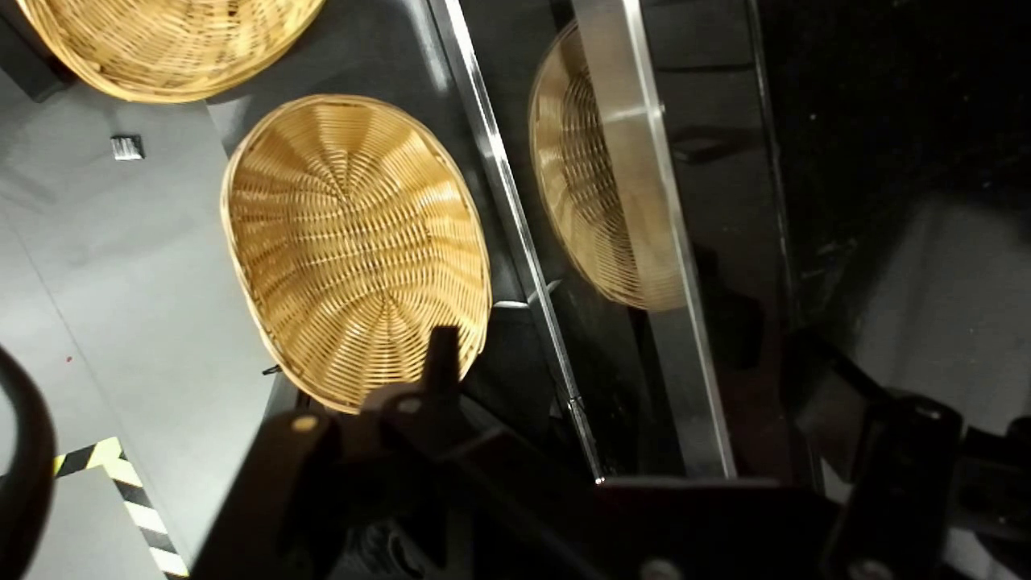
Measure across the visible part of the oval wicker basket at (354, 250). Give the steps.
Actual size ≈ 16.1 cm
Edge pixels: (241, 285), (474, 206)
Size in pixels = √((474 - 241)² + (285 - 206)²) = 246 px
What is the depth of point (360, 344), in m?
0.461
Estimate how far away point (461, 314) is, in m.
0.448
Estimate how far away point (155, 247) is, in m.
1.281
